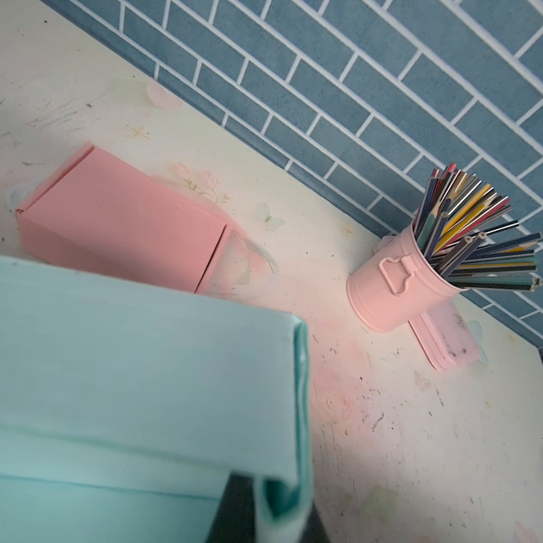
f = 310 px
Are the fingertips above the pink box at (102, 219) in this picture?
no
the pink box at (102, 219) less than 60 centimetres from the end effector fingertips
yes
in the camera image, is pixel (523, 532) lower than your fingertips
yes
